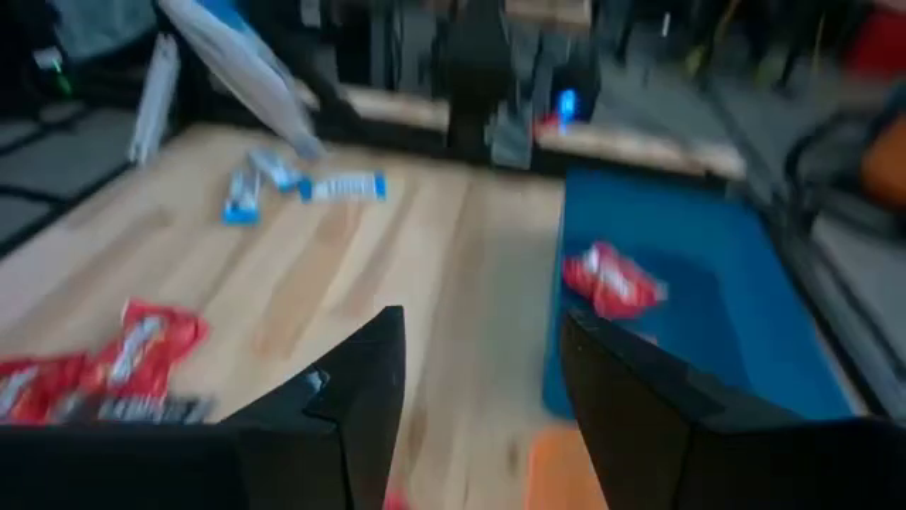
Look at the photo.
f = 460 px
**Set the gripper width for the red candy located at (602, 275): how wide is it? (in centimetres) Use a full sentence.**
The real-world width of the red candy located at (602, 275) is close to 7.2 cm.

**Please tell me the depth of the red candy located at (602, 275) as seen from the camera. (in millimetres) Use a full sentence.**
The range from the camera to the red candy located at (602, 275) is 423 mm.

